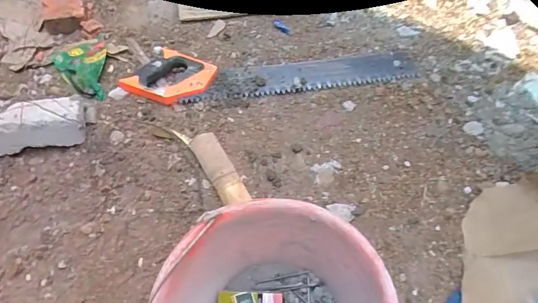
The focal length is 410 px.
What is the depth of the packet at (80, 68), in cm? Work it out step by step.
Endpoints: (99, 36), (99, 100)
Physical size ≈ 11.5 cm
Apparent size = 100 - 36 = 64 px
Depth = focal length * physical size / apparent size = 410 * 11.5 / 64 = 73.7 cm
